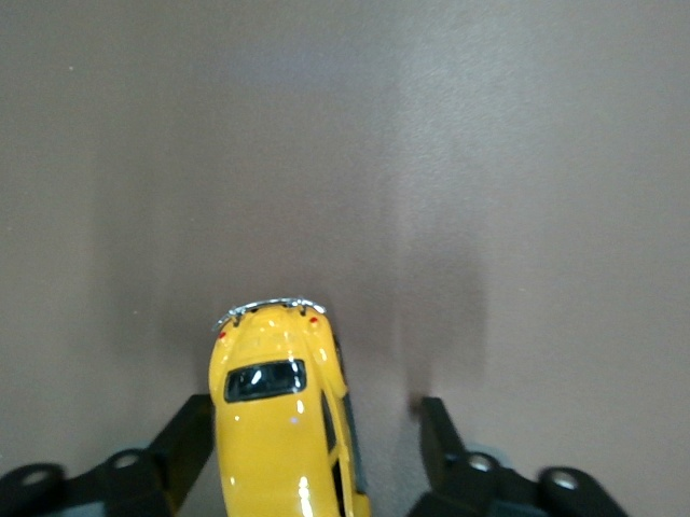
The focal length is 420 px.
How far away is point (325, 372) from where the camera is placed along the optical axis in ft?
0.437

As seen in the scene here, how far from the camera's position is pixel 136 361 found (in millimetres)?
155

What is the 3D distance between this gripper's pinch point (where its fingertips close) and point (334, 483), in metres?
0.039

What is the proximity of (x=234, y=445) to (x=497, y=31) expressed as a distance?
6.54 inches

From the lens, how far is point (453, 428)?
0.128 metres

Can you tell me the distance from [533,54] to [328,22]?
0.076m

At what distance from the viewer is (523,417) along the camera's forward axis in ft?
0.496

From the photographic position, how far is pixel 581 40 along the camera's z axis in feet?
0.491

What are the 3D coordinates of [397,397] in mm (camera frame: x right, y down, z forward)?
(18, 50, 152)

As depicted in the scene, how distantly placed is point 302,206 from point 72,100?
0.313ft

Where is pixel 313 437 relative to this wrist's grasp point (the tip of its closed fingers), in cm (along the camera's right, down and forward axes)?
(0.1, -0.7, -4.0)

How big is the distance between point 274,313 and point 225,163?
59 millimetres

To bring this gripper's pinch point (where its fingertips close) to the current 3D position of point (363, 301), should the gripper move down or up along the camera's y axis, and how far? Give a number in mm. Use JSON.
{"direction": "up", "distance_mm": 45}

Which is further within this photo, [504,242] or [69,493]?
[504,242]

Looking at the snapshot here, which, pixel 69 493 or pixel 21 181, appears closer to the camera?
pixel 69 493

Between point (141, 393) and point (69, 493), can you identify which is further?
point (141, 393)

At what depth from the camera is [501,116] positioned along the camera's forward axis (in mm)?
151

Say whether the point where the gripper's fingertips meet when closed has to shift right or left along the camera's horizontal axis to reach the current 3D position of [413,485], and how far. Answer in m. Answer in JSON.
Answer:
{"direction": "right", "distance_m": 0.035}

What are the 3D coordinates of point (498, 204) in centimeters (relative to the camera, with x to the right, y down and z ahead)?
(5.5, -2.0, 15.1)

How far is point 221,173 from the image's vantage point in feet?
0.504

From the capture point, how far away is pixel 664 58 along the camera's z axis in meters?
0.149

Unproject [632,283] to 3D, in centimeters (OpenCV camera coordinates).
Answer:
(10.3, 0.9, 15.0)

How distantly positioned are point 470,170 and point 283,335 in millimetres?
88

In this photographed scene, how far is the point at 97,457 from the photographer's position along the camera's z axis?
6.12 inches

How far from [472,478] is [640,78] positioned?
0.489 feet
